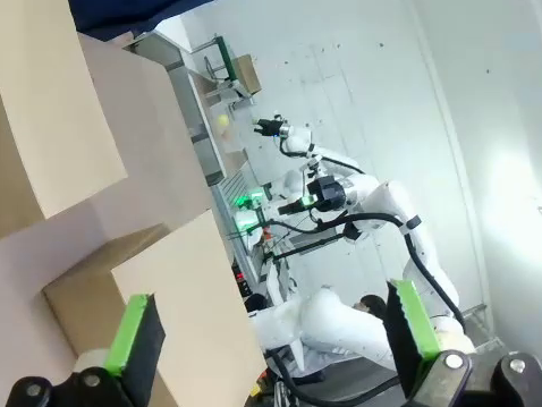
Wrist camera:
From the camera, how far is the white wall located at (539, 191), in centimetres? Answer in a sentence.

The camera is 230 cm from the white wall located at (539, 191).

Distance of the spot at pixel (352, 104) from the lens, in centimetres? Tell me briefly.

Depth: 333 cm.

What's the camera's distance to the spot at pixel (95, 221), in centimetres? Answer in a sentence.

The depth is 50 cm.

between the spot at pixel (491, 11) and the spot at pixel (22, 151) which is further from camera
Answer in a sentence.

The spot at pixel (491, 11) is the more distant one.

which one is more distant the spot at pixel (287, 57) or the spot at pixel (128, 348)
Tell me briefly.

Looks like the spot at pixel (287, 57).

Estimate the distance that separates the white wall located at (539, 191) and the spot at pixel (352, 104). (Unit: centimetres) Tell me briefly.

Estimated: 168 cm.

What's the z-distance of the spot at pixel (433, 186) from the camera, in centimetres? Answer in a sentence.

That's 337 cm.

